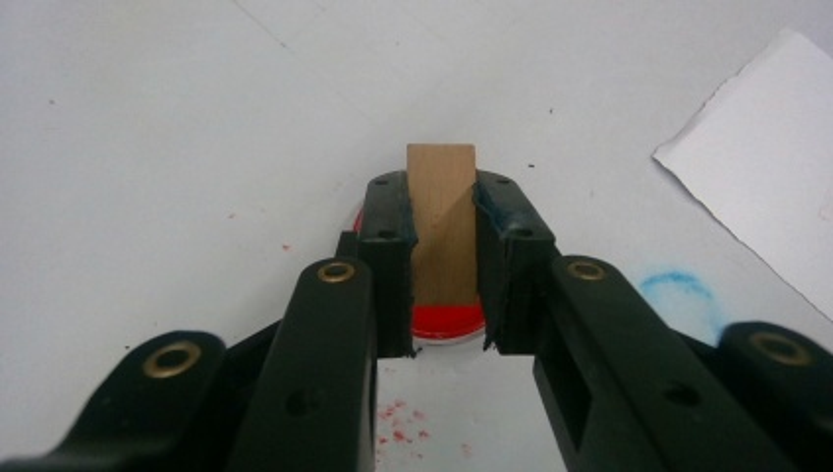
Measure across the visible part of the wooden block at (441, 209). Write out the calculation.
Real span ≈ 3.9 cm
Opposite edges: (440, 146), (443, 303)
Apparent span = √((443 - 440)² + (303 - 146)²) = 157 px
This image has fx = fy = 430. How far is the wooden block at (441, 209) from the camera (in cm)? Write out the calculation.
Depth = focal length · real span / apparent span = 430 · 3.9 / 157 = 10.7 cm
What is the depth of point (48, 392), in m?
0.193
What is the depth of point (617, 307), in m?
0.068
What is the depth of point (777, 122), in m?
0.202
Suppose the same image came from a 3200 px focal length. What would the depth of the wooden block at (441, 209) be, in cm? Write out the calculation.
Depth = focal length · real span / apparent span = 3200 · 3.9 / 157 = 79.5 cm
